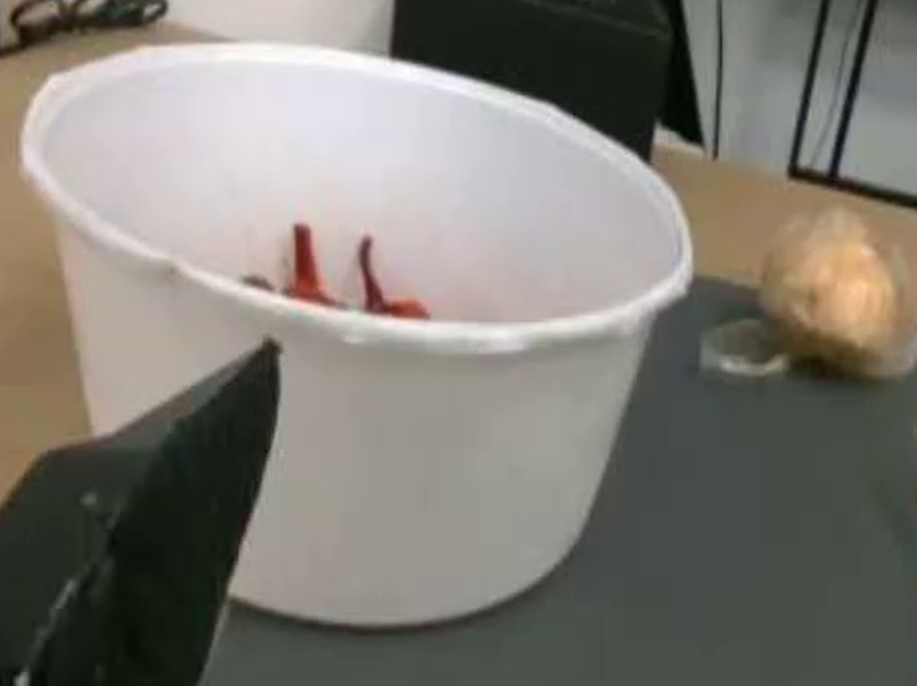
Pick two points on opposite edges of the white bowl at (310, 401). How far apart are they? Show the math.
Actual span ≈ 22.0 cm
Endpoints: (263, 606), (389, 62)
Span in the image = √((389 − 263)² + (606 − 62)²) = 558 px
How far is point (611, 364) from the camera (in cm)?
30.0
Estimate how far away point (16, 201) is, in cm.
49.4
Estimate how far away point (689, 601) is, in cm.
35.8
